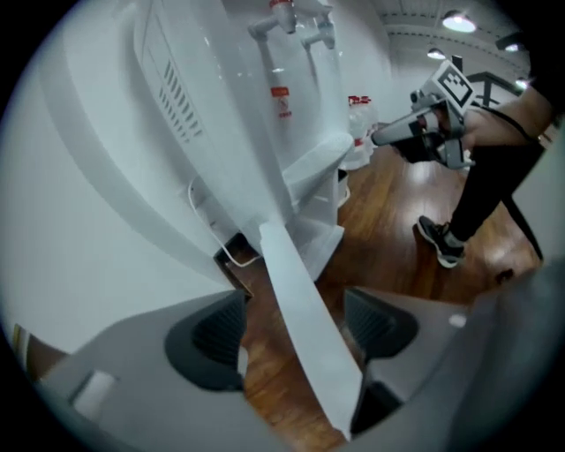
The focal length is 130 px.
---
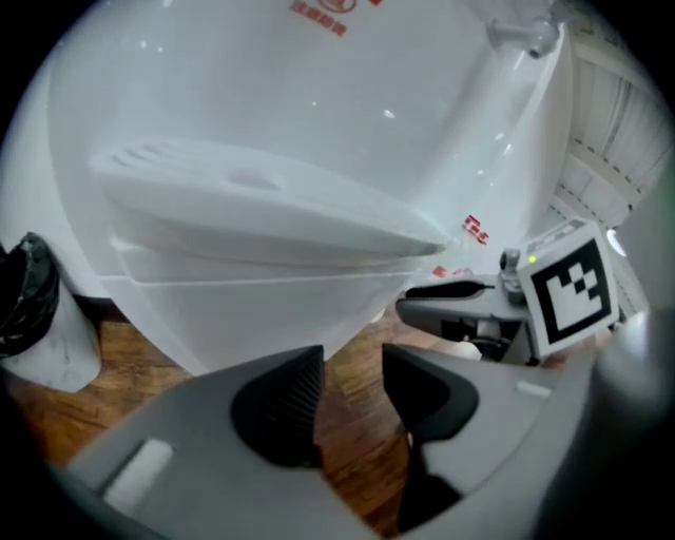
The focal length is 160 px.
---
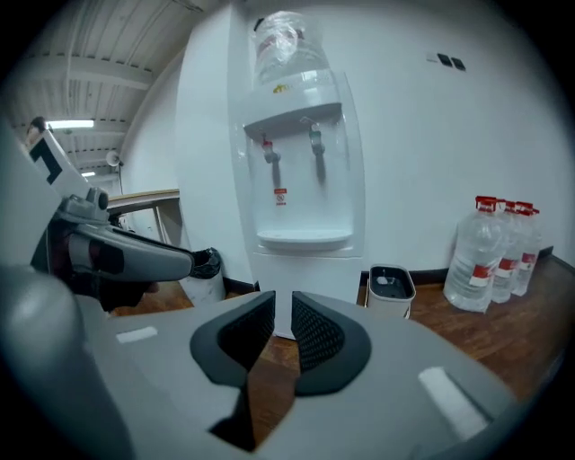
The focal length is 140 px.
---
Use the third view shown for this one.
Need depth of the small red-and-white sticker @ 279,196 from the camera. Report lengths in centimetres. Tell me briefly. Around 34.0 centimetres.
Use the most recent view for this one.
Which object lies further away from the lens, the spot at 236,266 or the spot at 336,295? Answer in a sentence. My answer is the spot at 236,266.
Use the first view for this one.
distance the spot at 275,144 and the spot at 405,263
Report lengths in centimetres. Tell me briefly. ~62.4 centimetres
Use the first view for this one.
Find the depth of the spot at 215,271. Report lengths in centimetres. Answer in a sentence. The spot at 215,271 sits about 44.9 centimetres away.
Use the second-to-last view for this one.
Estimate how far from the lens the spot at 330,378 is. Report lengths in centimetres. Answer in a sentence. Its depth is about 37.9 centimetres.
